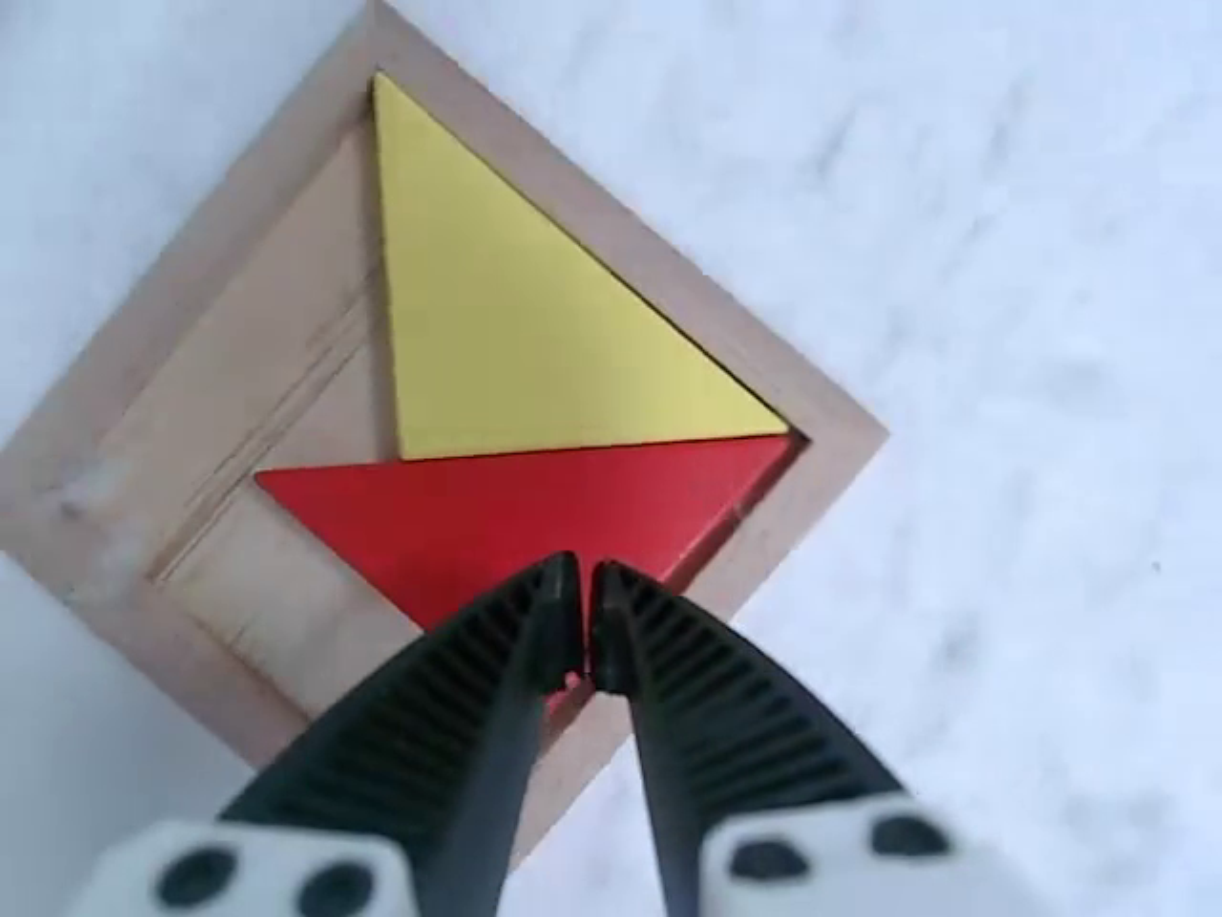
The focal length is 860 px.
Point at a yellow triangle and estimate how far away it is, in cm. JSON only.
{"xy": [524, 344], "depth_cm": 16.9}
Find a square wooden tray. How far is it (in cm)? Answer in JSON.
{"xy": [239, 362], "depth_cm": 17.7}
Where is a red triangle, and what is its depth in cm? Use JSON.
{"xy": [440, 530], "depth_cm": 17.1}
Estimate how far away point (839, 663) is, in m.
0.178
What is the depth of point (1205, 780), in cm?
17.4
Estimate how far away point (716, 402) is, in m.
0.168
